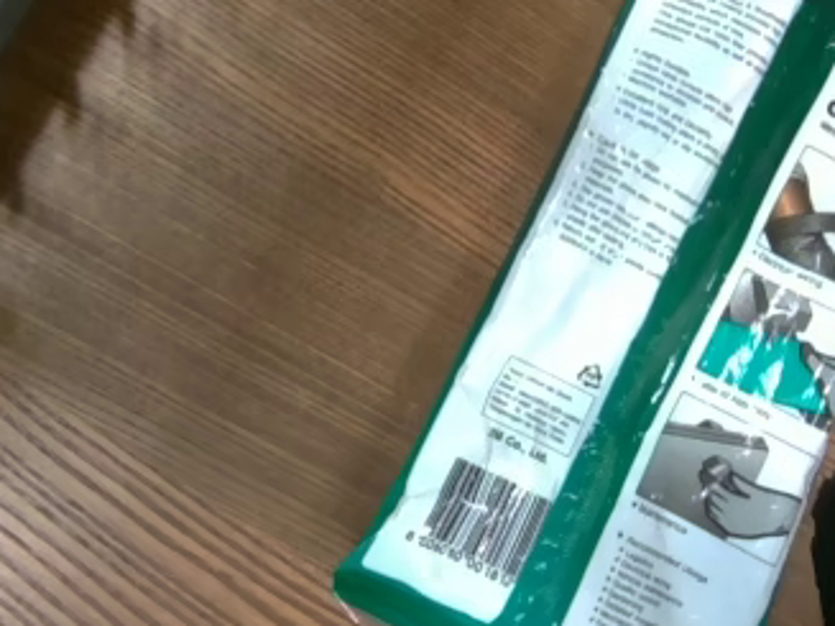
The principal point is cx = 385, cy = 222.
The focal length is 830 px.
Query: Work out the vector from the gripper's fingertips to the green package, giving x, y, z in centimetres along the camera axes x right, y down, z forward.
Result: (6.2, 7.4, 17.5)
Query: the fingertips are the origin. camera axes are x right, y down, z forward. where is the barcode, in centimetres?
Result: (3.4, 6.2, 17.3)
